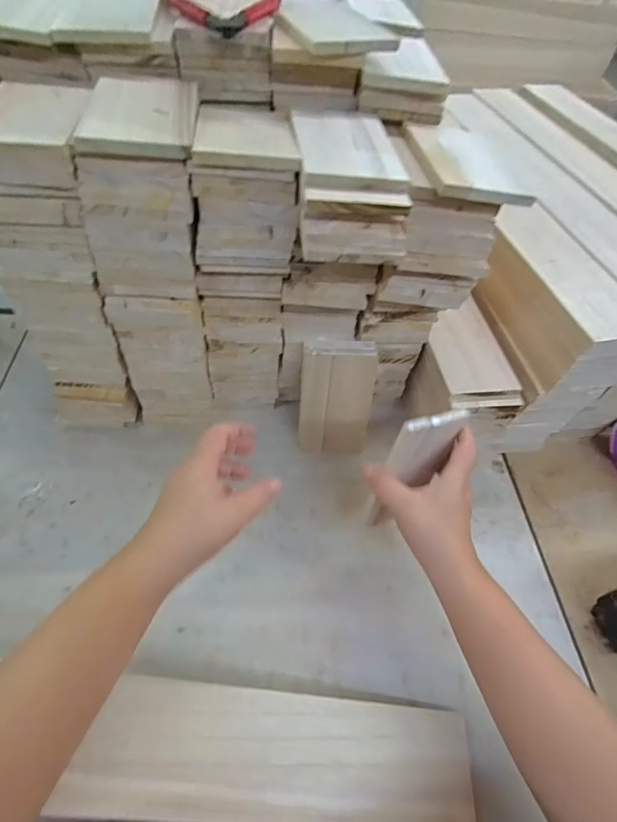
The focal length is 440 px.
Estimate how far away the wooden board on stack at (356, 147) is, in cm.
33.0
